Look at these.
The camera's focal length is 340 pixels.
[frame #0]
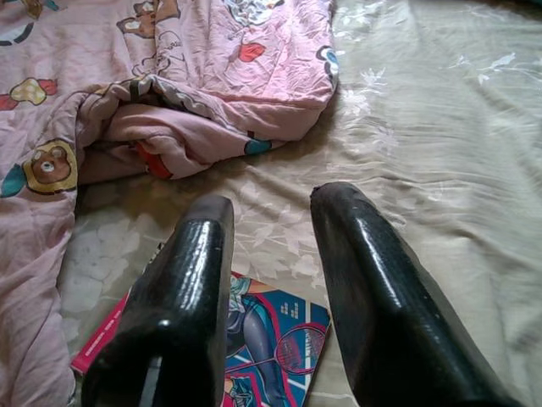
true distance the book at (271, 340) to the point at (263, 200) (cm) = 16.6
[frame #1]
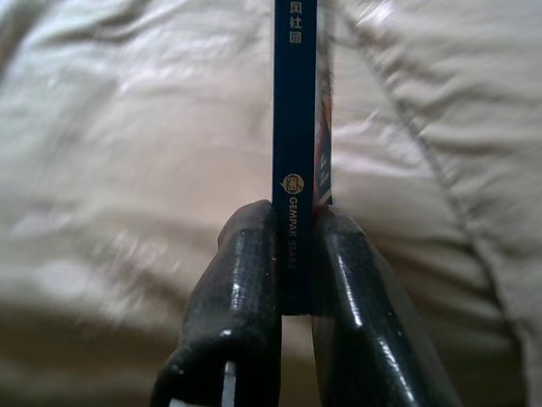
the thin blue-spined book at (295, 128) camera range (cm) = 8.4
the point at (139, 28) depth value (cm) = 31.8
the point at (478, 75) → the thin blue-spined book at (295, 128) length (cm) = 17.4
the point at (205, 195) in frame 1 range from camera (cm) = 20.3
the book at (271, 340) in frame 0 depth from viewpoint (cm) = 30.1
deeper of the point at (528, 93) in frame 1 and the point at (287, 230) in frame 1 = point at (528, 93) in frame 1
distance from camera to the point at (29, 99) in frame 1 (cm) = 23.6
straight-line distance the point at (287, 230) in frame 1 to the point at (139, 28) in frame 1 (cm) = 31.4
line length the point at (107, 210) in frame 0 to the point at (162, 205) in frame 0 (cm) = 6.5
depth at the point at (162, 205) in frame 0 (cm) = 40.8
